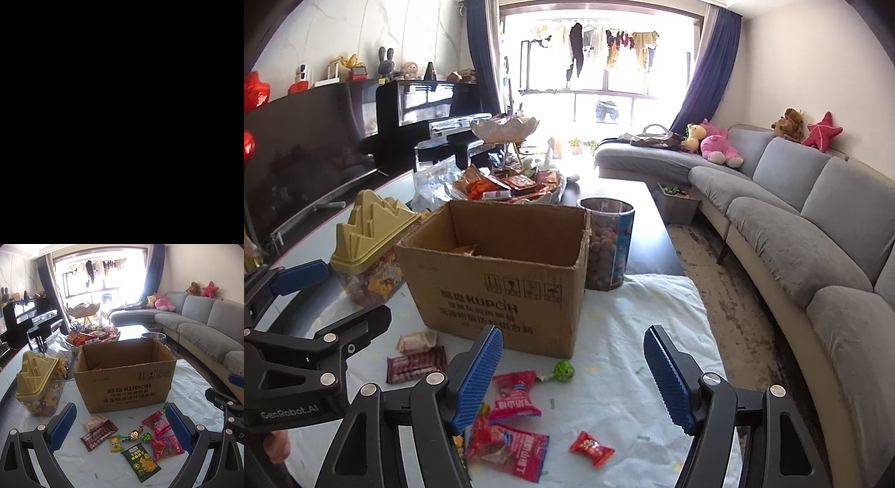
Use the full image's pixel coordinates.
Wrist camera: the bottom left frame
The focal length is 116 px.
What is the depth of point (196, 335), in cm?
89.2
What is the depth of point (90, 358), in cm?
36.3
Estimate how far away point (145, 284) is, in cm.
207.2
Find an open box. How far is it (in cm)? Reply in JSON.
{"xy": [126, 375], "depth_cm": 23.9}
